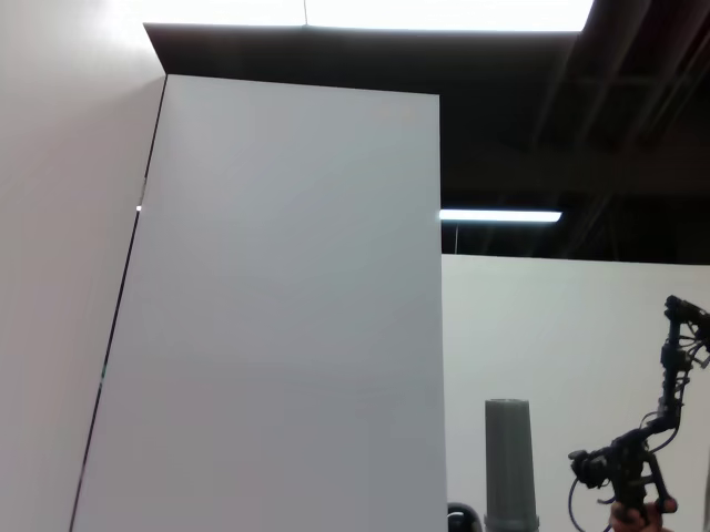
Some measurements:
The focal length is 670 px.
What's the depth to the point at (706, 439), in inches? Approx. 109.7 inches
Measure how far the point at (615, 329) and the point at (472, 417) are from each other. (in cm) Approx. 80.6 centimeters
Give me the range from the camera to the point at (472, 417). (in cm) Approx. 291.0 centimeters
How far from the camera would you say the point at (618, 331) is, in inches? Approx. 122.5 inches
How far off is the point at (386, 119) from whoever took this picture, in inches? Approx. 39.1 inches
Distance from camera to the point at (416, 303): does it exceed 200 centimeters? No
